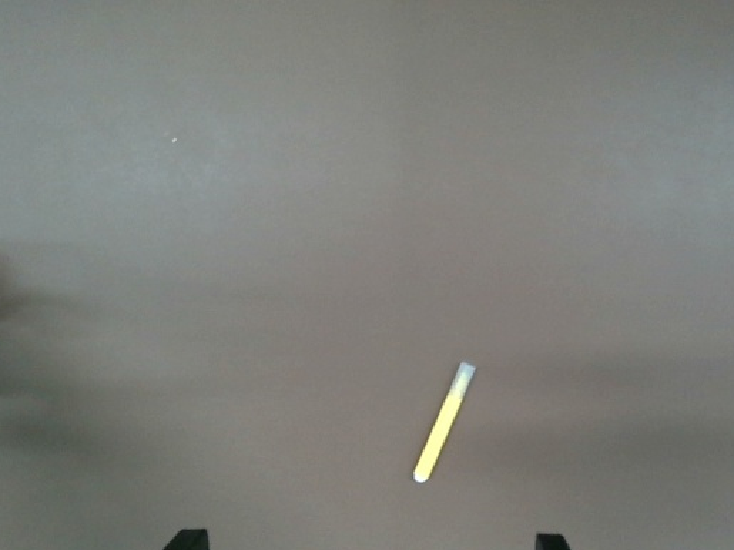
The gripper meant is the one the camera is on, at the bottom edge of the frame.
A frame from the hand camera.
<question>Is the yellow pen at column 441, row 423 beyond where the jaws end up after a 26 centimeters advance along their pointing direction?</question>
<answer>Yes</answer>
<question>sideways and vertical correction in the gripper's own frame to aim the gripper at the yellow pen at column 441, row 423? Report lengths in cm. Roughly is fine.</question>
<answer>You'd move 4 centimeters right and 7 centimeters down.</answer>
